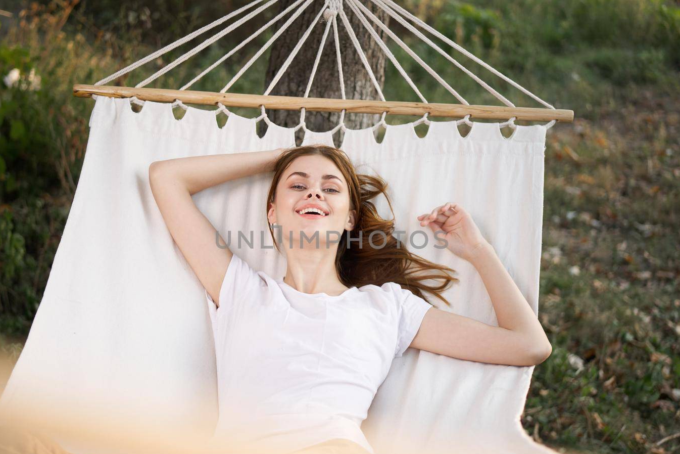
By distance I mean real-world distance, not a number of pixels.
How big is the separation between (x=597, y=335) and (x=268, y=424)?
5.69ft

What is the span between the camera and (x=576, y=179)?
13.4 ft

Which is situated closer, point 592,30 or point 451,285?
point 451,285

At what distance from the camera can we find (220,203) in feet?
6.66

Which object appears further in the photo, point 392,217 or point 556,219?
point 556,219

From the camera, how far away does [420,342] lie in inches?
71.9

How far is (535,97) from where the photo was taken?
1.93 meters

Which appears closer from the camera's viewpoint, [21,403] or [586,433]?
[21,403]

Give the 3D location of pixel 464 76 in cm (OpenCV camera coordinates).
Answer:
(89, -108, 515)

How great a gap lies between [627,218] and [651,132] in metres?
0.99

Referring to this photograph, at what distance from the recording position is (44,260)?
312 cm

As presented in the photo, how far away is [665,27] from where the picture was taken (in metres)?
5.35

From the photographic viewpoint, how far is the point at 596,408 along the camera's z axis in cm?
253

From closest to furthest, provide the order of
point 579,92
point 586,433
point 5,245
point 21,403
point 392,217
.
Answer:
point 21,403, point 392,217, point 586,433, point 5,245, point 579,92

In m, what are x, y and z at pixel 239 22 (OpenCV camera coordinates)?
(-0.29, -0.60, 2.09)

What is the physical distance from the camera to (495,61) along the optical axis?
5.26m

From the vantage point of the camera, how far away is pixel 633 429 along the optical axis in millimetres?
2456

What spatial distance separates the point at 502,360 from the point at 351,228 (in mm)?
551

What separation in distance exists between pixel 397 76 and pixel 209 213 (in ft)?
10.7

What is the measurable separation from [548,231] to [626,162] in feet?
2.77

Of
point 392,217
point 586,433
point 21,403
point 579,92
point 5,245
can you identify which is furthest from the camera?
point 579,92

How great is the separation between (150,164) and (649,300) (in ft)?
7.37

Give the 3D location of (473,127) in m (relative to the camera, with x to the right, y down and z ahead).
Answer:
(0.38, -0.28, 2.04)
